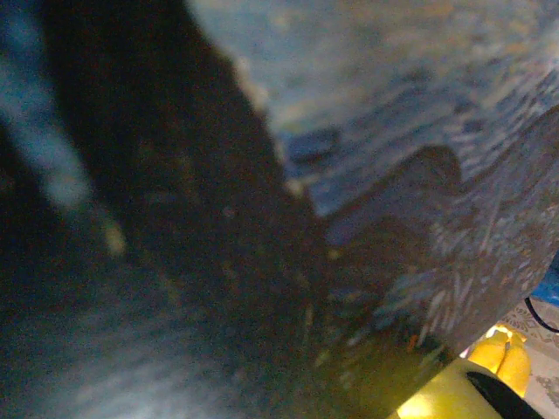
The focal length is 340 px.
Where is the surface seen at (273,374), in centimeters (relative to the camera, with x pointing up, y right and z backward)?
(-2.5, -0.1, -5.2)

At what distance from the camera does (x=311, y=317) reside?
0.051m

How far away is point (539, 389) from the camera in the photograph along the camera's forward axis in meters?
0.504

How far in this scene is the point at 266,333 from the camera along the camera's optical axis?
4.7 cm

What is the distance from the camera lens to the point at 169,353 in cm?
4.1

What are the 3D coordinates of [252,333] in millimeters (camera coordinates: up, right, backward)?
(-17, -4, -46)

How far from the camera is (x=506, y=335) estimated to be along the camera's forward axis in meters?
0.451

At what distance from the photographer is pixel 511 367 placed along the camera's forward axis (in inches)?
16.17

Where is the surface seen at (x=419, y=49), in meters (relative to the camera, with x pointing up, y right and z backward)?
(0.021, 0.018, -0.044)

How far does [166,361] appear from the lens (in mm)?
41

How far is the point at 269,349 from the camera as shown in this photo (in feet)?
0.161

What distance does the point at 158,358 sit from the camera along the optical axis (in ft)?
0.132
